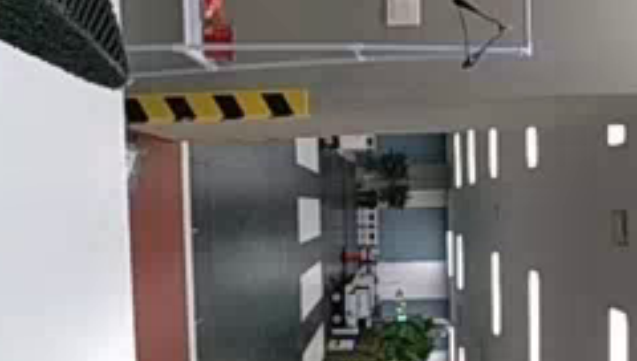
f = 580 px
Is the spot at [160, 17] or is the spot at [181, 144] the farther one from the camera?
The spot at [181, 144]
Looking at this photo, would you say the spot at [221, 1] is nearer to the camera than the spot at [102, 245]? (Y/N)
N
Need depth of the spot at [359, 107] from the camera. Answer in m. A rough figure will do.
About 2.2 meters
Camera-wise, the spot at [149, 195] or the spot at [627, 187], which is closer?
The spot at [149, 195]
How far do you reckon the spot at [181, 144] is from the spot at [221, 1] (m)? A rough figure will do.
About 1.3 meters
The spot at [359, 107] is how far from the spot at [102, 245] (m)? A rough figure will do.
About 1.6 meters
